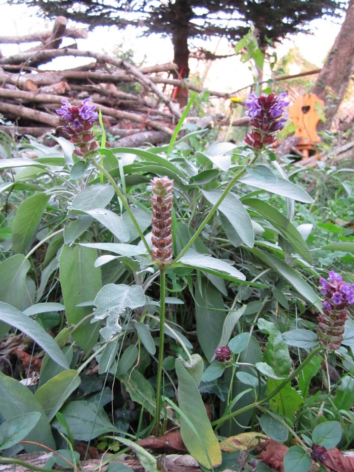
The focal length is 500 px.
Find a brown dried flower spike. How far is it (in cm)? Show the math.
Location: (161, 220)
Endpoints: (161, 265), (162, 177)
Size in the image = sqrt((162 - 161)^2 + (265 - 177)^2) = 88 px
Real size: about 4.8 cm
Distance from the camera = focal length * real size / size in the image = 500 * 4.8 / 88 = 27.3 cm
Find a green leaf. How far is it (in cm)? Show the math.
Location: (196, 420)
Endpoints: (176, 359), (210, 468)
Size in the image = sqrt((210 - 176)^2 + (468 - 359)^2) = 114 px
Real size: about 6.5 cm
Distance from the camera = focal length * real size / size in the image = 500 * 6.5 / 114 = 28.5 cm
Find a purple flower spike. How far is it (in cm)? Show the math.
Location: (79, 125)
Endpoints: (67, 100), (86, 154)
Size in the image = sqrt((86 - 67)^2 + (154 - 100)^2) = 57 px
Real size: about 3.7 cm
Distance from the camera = focal length * real size / size in the image = 500 * 3.7 / 57 = 32.5 cm
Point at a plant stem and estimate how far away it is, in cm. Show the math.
Location: (161, 350)
Endpoints: (158, 435), (162, 269)
Size in the image = sqrt((162 - 158)^2 + (435 - 269)^2) = 166 px
Real size: about 9.4 cm
Distance from the camera = focal length * real size / size in the image = 500 * 9.4 / 166 = 28.3 cm
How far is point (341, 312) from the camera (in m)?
0.290
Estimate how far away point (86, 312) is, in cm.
33.8
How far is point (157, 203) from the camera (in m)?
0.262
